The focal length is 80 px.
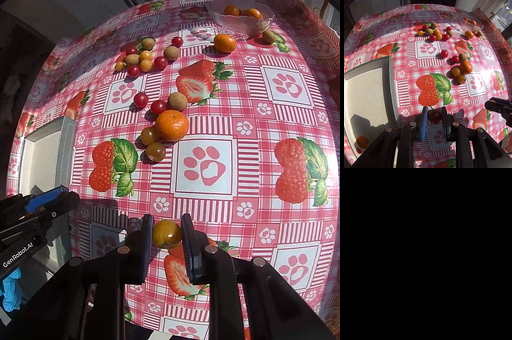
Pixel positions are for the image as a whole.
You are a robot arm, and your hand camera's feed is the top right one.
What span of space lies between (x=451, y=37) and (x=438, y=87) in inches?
7.68

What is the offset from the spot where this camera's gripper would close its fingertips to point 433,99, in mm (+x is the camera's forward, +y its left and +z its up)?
(61, -3, 6)

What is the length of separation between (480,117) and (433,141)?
0.151 m

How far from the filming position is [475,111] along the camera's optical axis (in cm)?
18.7

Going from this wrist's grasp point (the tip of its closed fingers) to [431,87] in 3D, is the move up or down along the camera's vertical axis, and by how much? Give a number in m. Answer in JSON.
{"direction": "up", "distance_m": 0.032}

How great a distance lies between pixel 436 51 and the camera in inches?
8.87

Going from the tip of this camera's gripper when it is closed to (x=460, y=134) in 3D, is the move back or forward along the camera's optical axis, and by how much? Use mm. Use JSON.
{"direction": "back", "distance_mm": 72}

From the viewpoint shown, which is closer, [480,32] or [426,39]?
[426,39]

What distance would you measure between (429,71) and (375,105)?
17.0cm

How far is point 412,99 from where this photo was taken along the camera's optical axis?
7.26 inches

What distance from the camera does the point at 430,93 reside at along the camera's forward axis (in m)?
0.192

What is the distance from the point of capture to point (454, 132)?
66mm

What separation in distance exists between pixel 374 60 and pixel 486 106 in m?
0.283

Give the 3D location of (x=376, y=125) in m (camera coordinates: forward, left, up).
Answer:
(0.156, 0.136, -0.103)

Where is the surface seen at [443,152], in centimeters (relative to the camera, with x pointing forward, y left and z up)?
(15.2, -3.7, -18.3)

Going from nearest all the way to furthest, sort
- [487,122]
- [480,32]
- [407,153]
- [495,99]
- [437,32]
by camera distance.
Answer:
1. [407,153]
2. [495,99]
3. [487,122]
4. [437,32]
5. [480,32]

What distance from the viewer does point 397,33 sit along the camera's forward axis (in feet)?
0.774

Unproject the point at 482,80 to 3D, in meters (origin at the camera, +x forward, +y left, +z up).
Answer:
(0.215, -0.178, 0.012)

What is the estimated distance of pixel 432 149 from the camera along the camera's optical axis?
15.4cm

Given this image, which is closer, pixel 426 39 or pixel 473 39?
pixel 426 39

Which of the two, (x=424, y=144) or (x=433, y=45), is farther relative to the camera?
(x=433, y=45)

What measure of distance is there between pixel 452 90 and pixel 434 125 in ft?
0.327

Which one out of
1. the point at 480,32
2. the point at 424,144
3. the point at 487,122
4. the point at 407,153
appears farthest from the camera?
the point at 480,32

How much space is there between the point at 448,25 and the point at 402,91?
32.1 centimetres

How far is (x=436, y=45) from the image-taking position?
232 millimetres

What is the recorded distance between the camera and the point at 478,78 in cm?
21.4

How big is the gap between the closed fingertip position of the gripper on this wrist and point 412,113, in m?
0.072
